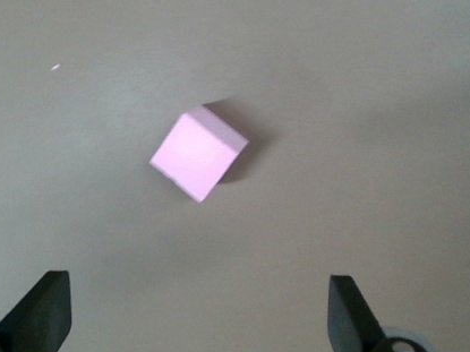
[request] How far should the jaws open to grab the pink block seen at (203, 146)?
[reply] ~6.2 cm
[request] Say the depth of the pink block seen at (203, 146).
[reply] ~40.0 cm
